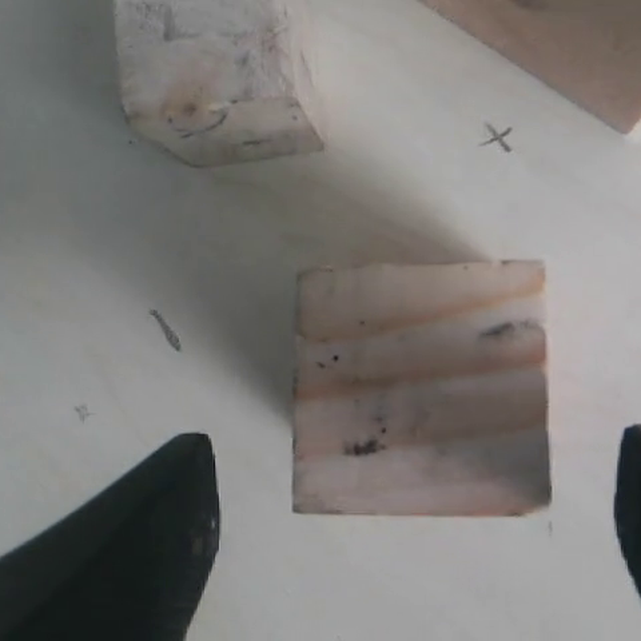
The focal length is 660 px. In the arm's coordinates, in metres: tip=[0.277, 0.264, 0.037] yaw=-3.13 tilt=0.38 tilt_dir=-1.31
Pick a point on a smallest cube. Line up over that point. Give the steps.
Smallest cube: at (421, 381)
Spot straight below the gripper: (419, 470)
Offset right in the picture ≈ 0.000 m
Offset up in the picture ≈ 0.017 m
Picture right, in the arm's axes = (cos(yaw), sin(yaw)) = (cos(-3.13), sin(-3.13)) = (-1.000, -0.012)
Picture up, in the arm's axes = (-sin(yaw), cos(yaw)) = (0.012, -1.000)
Move = offset right · picture right + offset up · picture up = 0.000 · (-1.000, -0.012) + 0.017 · (0.012, -1.000) = (0.000, -0.017) m
Target = tip + move = (0.277, 0.264) + (0.000, -0.017) = (0.277, 0.247) m
Length of the move = √(0.000² + (-0.017)²) = 0.017 m
Already lined up (within 0.02 m)? 0.017 < 0.02, so yes
